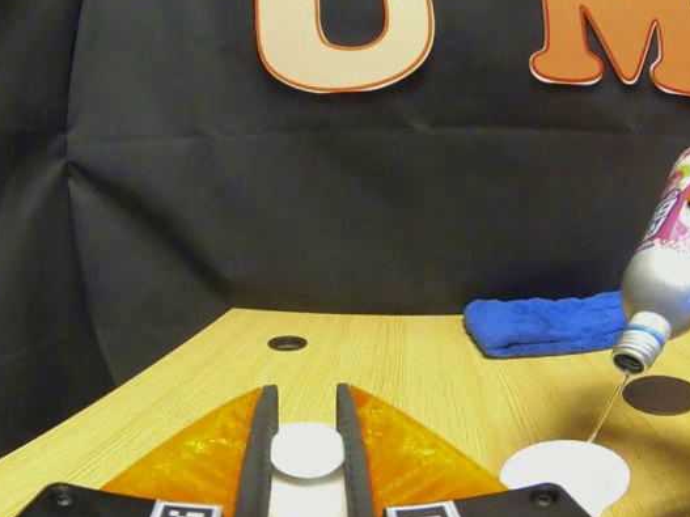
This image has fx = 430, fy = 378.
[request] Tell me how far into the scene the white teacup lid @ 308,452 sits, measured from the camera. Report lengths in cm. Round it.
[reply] about 11 cm
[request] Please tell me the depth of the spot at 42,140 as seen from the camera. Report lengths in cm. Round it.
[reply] about 50 cm
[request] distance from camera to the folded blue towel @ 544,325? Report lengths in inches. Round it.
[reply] about 21 in
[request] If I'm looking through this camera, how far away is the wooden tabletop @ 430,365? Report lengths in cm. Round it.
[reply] about 51 cm
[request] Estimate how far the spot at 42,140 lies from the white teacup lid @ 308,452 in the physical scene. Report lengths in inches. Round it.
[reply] about 26 in
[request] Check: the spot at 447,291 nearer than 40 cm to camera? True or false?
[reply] false
